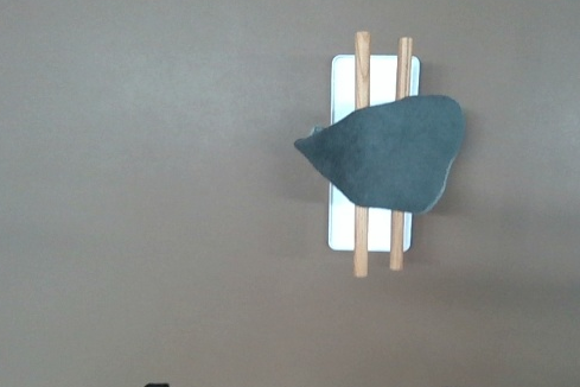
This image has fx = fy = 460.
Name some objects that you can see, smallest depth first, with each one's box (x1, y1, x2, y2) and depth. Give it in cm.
- wooden stick: [353, 32, 370, 278], 44.2 cm
- dark gray leather piece: [295, 95, 465, 214], 46.2 cm
- wooden stick: [390, 37, 413, 271], 46.3 cm
- white rectangular tray: [329, 55, 420, 252], 56.1 cm

